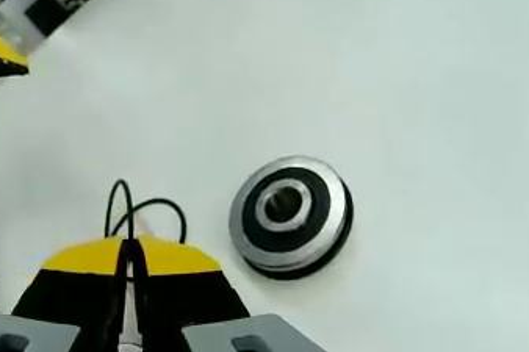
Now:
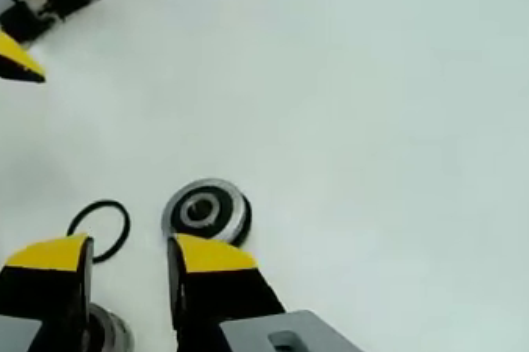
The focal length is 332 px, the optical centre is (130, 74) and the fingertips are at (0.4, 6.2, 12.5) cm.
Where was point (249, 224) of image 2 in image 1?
[351, 221]
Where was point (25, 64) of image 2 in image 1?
[5, 57]
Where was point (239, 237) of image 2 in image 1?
[340, 239]
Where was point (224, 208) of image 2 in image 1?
[318, 201]
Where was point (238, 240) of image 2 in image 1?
[338, 242]
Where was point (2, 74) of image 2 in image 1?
out of view
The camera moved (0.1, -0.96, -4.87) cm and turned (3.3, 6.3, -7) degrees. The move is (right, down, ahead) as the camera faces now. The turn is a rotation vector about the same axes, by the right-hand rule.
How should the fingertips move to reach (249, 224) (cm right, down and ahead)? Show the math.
Same point in image 1: (351, 221)
Lens distortion: too large to triangulate
Estimated depth ≈ 13.7 cm
Right of the camera ≈ 5.6 cm
Down from the camera ≈ 7.0 cm
Offset = (right, down, depth) − fingertips = (5.6, 7.0, 13.7) − (0.4, 6.2, 12.5) = (5.2, 0.8, 1.2) cm
Between the fingers? no
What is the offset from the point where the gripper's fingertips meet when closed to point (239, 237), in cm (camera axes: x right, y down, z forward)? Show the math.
Same point in image 1: (340, 239)
Lens distortion: too large to triangulate
Estimated depth ≈ 13.3 cm
Right of the camera ≈ 5.0 cm
Down from the camera ≈ 7.5 cm
Offset = (right, down, depth) − fingertips = (5.0, 7.5, 13.3) − (0.4, 6.2, 12.5) = (4.6, 1.3, 0.8) cm
Between the fingers? maybe
